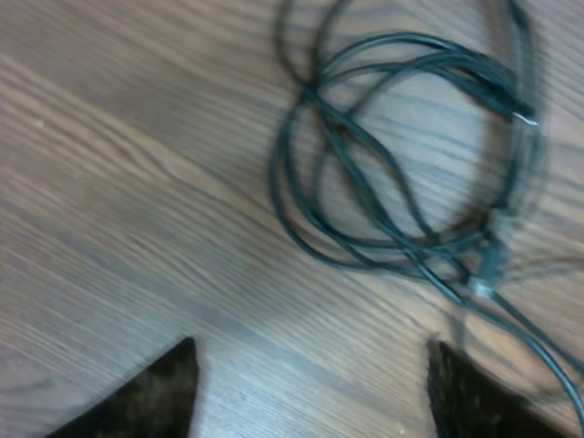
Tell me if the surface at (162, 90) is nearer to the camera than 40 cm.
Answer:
Yes.
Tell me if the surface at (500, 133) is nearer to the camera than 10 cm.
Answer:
No.
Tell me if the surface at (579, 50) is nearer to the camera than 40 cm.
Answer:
Yes.
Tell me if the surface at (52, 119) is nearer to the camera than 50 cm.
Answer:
Yes.
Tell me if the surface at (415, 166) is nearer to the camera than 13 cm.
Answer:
No.
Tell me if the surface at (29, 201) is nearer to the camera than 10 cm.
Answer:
No.
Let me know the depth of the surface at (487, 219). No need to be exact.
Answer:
Around 21 cm.
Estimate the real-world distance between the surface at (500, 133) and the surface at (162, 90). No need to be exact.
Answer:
Best guess: 18 cm.
